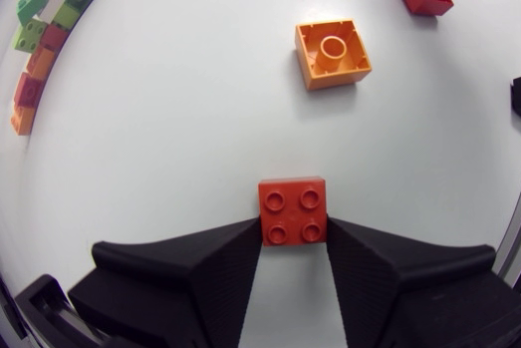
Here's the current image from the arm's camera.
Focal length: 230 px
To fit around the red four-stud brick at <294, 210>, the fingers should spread 0.032 m.
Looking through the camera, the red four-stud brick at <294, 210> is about 0.105 m away.
